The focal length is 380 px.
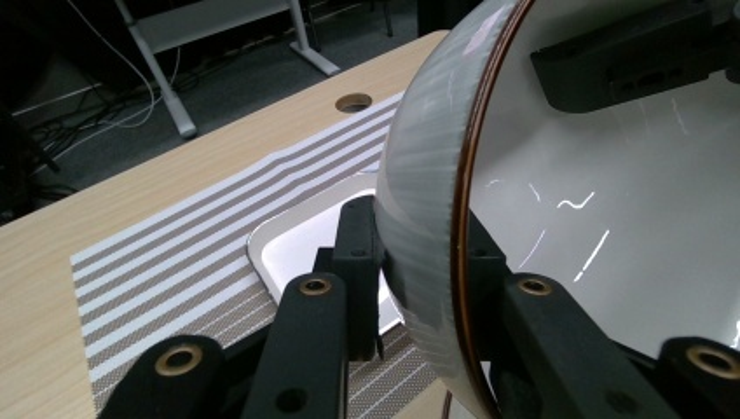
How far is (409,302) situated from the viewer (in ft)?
0.27

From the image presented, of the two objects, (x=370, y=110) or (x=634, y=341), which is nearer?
(x=634, y=341)

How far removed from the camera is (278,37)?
2.37 meters

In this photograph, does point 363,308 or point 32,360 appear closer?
point 363,308

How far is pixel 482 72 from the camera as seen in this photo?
0.07m

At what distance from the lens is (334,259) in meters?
0.08

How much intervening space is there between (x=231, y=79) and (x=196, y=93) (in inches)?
7.74

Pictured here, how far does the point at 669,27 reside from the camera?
0.09 meters

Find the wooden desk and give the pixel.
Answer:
(131, 191)

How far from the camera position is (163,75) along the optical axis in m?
1.77

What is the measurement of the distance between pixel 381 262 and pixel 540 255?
10.1 centimetres

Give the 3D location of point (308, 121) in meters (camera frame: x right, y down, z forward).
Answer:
(-0.080, -0.114, 0.488)

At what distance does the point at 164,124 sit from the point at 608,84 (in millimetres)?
1966

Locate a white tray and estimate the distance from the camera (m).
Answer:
(301, 240), 0.346 m

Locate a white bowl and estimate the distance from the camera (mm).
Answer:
[611,201], 162 mm

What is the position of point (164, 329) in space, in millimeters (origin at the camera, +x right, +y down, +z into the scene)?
(-163, 95, 299)

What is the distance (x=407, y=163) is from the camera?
0.08m

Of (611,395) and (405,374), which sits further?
(405,374)

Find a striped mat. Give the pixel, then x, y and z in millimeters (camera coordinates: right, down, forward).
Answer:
[164,269], at (-186, 54, 341)

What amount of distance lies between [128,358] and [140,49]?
1.80 meters

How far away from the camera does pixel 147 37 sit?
5.396ft
